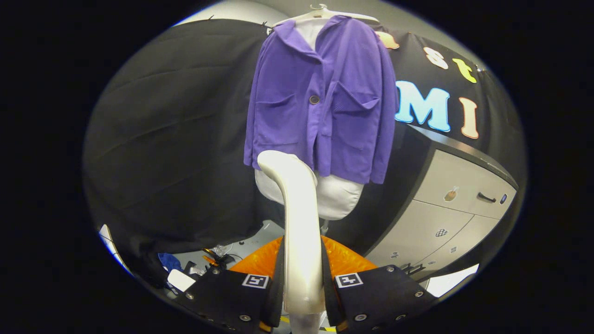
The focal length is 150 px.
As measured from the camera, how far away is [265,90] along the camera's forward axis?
0.33 meters

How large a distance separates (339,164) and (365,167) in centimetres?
5.9

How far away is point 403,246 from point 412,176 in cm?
27.9

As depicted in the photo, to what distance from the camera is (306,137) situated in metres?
0.29

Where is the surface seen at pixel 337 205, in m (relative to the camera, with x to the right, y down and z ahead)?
(0.086, 0.092, 0.362)

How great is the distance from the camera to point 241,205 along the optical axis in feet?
3.51

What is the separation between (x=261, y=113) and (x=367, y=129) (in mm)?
262

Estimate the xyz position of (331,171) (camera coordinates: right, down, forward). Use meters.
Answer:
(0.064, -0.003, 0.332)

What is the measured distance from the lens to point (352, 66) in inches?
9.30

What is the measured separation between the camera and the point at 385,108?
265 mm

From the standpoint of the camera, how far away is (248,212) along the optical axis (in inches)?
45.24

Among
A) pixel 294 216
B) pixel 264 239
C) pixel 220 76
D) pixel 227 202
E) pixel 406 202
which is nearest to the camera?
pixel 294 216

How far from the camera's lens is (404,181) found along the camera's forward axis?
31.7 centimetres

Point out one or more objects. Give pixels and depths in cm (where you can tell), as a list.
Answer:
- grey cabinet (457, 213)
- garment steamer (297, 218): 11.8 cm
- white hanger (320, 14)
- purple jacket (322, 99): 27.2 cm
- pale ironing form (336, 195): 34.8 cm

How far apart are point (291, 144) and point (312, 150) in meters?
0.08

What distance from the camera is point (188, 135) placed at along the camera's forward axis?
617 mm

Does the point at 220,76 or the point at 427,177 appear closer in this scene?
the point at 427,177

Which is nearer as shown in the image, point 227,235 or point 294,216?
point 294,216
